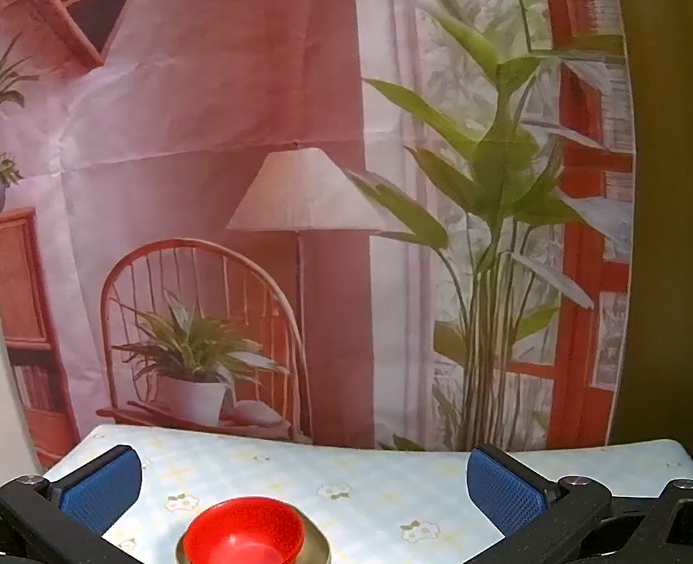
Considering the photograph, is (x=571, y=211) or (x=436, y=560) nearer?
(x=436, y=560)

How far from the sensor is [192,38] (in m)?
0.73

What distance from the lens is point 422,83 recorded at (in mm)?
675

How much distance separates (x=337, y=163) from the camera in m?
0.73

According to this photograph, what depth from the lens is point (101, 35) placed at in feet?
2.49

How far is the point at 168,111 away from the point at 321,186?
0.965 feet

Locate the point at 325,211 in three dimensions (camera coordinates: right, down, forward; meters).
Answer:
(-0.032, -0.105, 0.748)

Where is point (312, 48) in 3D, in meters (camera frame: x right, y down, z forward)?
(-0.046, -0.351, 0.695)

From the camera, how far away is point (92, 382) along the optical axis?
36.72 inches

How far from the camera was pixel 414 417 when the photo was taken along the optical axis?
79.2cm

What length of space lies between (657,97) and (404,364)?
57.8 centimetres

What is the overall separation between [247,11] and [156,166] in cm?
30.0

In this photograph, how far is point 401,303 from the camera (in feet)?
2.48

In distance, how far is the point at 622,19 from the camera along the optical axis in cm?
58.7

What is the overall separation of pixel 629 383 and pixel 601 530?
75.1 cm

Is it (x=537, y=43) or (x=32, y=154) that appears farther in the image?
(x=32, y=154)

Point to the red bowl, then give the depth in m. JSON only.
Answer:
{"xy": [243, 540], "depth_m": 0.470}

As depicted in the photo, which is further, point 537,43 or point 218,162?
point 218,162
